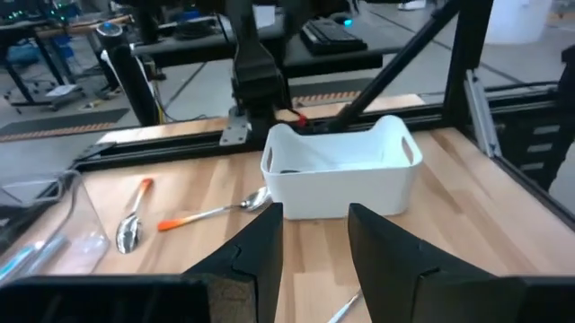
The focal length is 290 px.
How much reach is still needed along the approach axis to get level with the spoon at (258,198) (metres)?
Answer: Around 0.280 m to go.
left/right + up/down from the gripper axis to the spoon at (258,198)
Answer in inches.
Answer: It's 2.2 in to the left and 5.3 in down in the gripper's frame.
